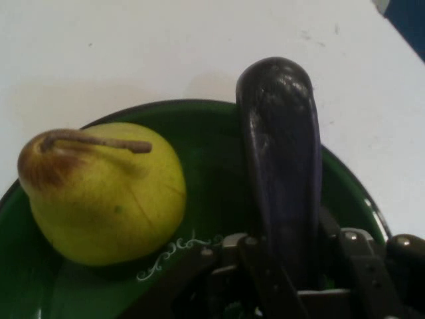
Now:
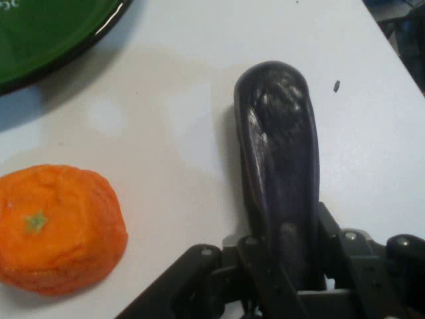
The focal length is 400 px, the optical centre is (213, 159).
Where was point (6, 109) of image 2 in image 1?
out of view
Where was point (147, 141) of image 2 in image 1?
out of view
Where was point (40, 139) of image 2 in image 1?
out of view
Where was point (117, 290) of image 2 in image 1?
out of view
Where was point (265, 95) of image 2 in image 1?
moved
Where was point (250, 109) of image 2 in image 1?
moved
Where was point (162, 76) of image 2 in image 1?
out of view
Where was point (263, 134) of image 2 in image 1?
moved
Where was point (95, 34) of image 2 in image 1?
out of view
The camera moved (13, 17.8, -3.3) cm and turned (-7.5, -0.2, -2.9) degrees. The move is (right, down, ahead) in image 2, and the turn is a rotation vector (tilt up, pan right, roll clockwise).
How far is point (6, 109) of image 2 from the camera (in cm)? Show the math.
Same point in image 1: out of view, so can't triangulate
Depth ~ 23.5 cm
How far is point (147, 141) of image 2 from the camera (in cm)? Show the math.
Same point in image 1: out of view, so can't triangulate
Depth ~ 22.9 cm
